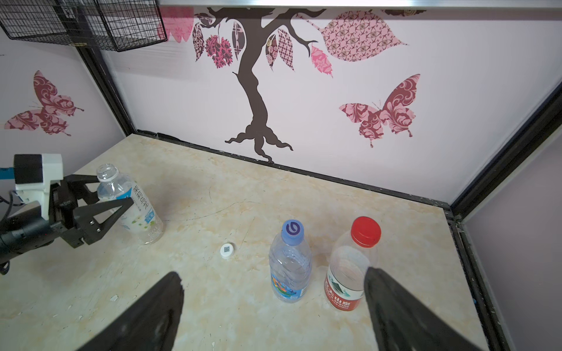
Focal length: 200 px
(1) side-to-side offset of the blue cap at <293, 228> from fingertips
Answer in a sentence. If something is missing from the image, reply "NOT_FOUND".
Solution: Seen from the wrist camera, the blue cap at <293, 228> is offset from the fingertips by 2.5cm right.
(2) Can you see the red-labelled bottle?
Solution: yes
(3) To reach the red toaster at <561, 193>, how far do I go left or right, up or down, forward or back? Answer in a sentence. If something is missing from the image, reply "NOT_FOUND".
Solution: NOT_FOUND
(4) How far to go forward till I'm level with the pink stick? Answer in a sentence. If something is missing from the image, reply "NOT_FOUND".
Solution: NOT_FOUND
